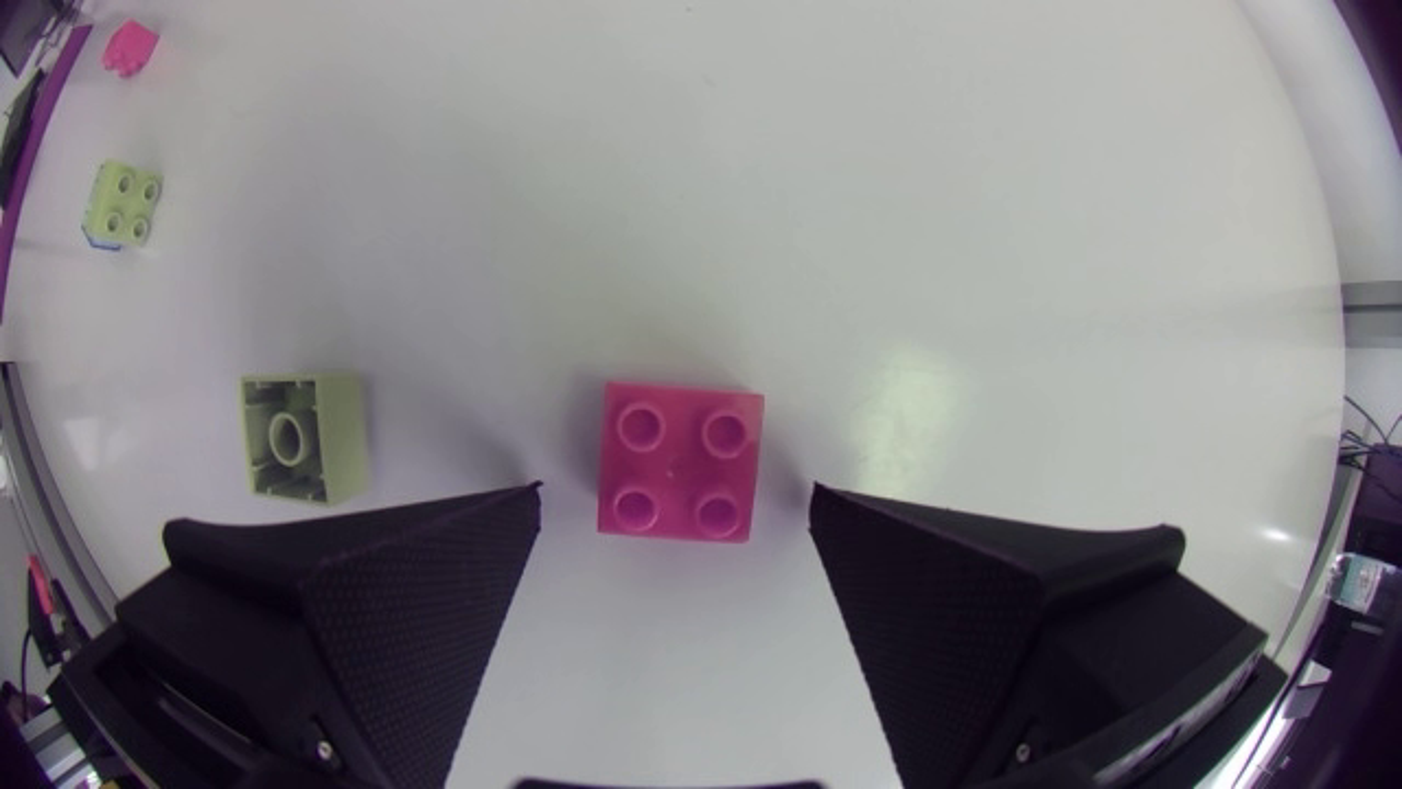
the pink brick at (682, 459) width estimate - 3.1cm
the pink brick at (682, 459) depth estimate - 9.7cm
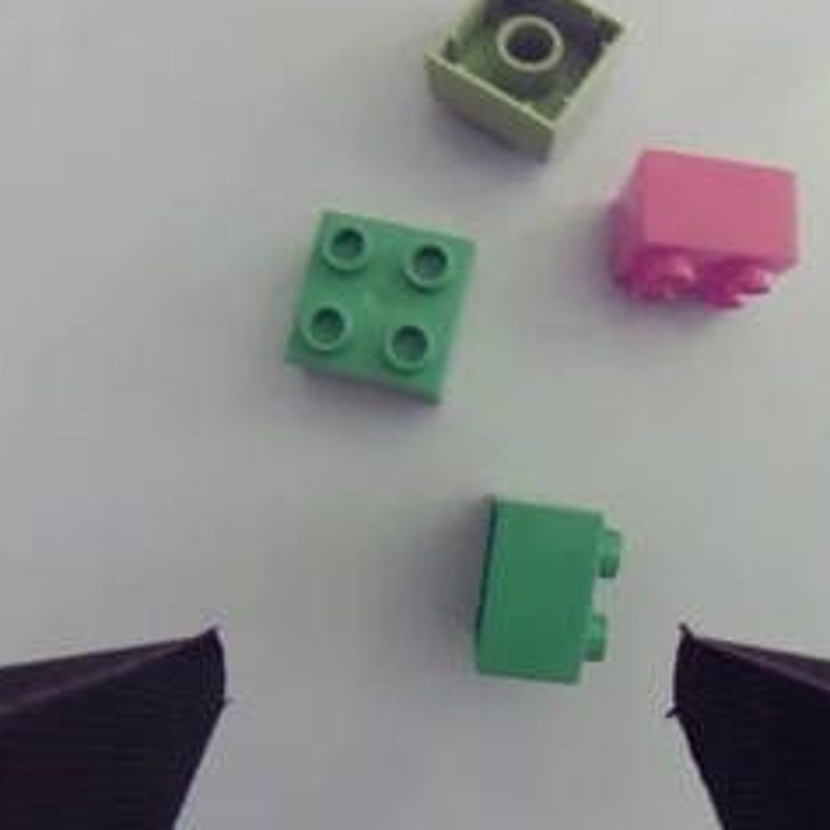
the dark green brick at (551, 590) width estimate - 2.1cm
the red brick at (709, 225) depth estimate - 13.7cm
